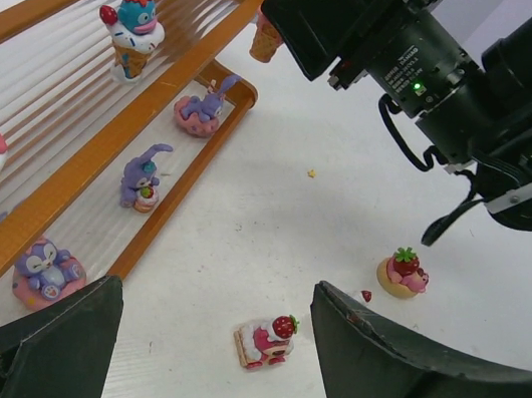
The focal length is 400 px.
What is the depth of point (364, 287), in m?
0.515
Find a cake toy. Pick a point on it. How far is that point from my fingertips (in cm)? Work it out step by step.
Where the fingertips would meet: at (215, 287), depth ~ 14.9 cm
Cake toy: at (402, 277), depth ~ 50.5 cm
Forward = object depth - fingertip depth = 50.5 - 14.9 = 35.6 cm
Right of the fingertips ~ 22.8 cm
Down from the fingertips ~ 2.8 cm
Straight-line distance = sqrt(forward**2 + right**2 + down**2) = sqrt(35.6**2 + 22.8**2 + 2.8**2) = 42.4 cm
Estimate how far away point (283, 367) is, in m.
0.421
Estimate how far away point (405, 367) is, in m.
0.070
